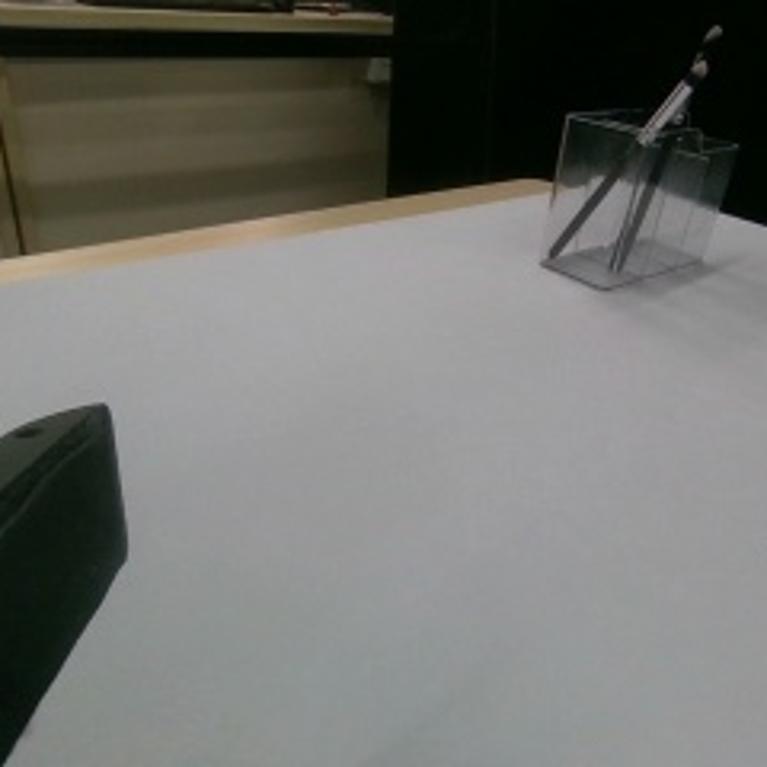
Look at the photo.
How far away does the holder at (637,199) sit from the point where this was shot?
42.8 cm

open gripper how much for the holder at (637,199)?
9.1 cm

